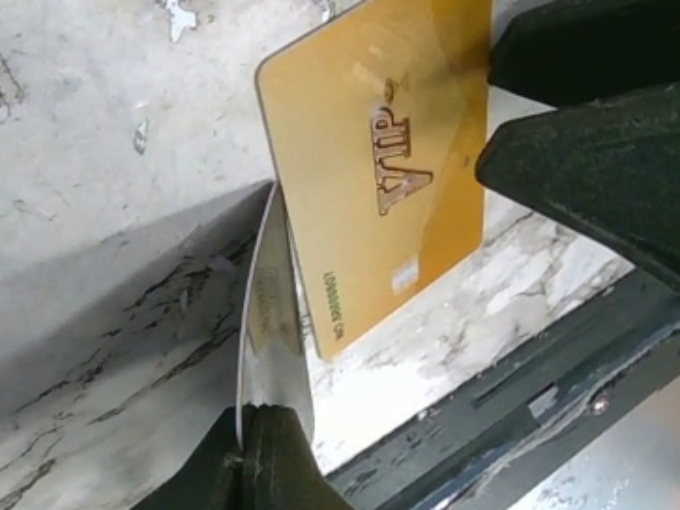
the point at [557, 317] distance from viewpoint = 282 mm
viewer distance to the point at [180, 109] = 128 mm
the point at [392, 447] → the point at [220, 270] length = 122 mm
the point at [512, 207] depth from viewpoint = 216 mm
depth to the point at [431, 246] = 200 mm
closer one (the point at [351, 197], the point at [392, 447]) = The point at [351, 197]
